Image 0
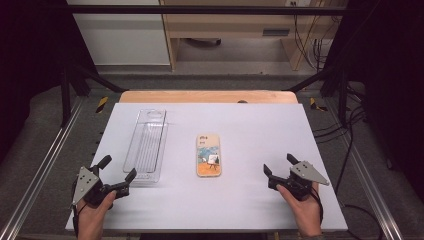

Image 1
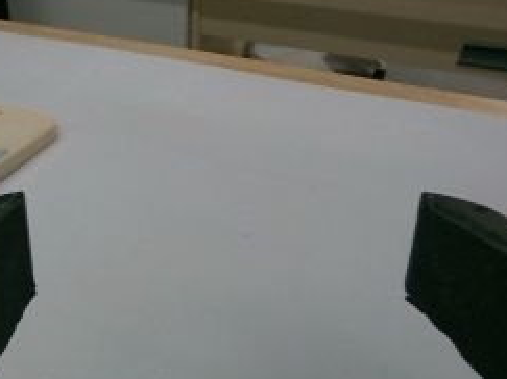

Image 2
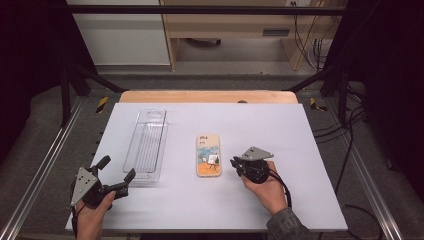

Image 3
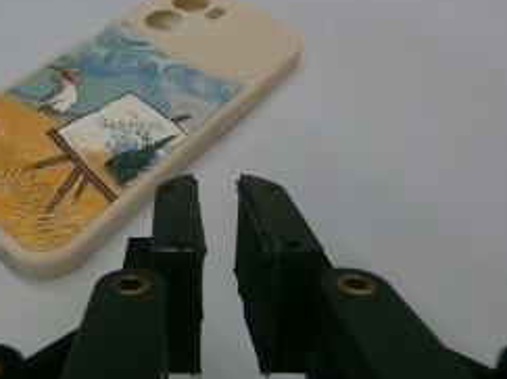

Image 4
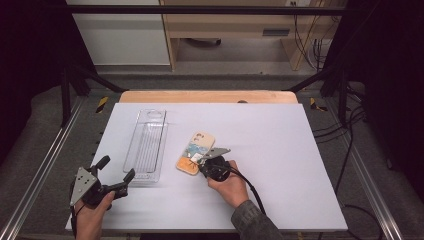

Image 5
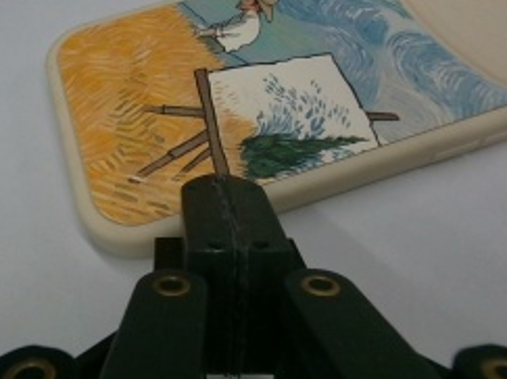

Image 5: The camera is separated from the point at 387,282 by 4.6 inches.
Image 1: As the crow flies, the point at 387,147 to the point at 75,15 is 61.0 inches.
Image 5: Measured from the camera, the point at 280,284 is 2.9 inches away.
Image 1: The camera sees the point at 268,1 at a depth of 56.0 inches.
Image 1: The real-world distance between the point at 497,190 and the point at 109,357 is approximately 9.6 inches.
